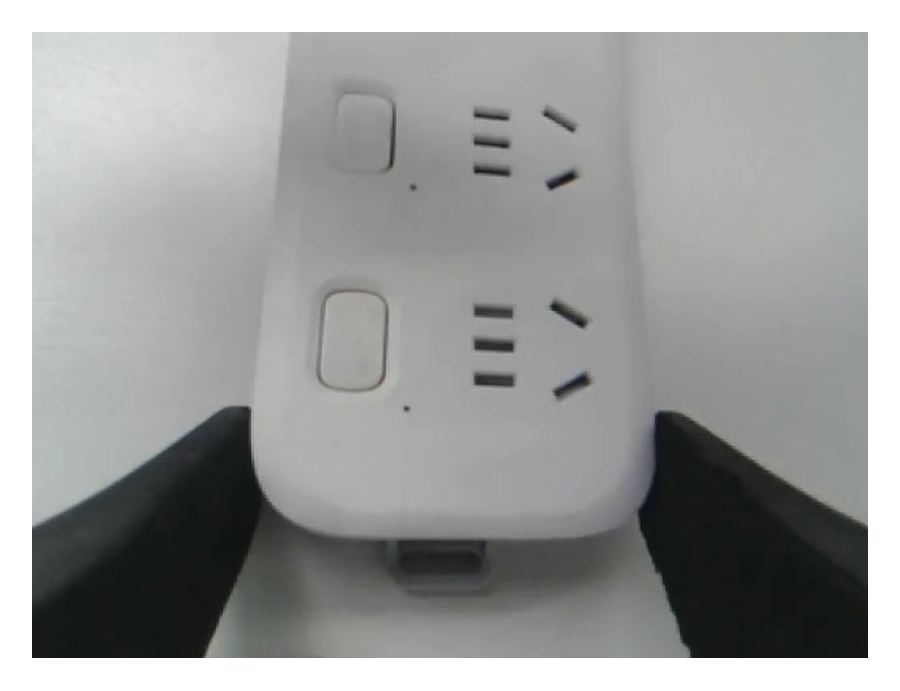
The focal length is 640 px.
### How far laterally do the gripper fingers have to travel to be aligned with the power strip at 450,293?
Left by 1 millimeter.

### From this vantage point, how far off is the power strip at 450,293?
105 millimeters.

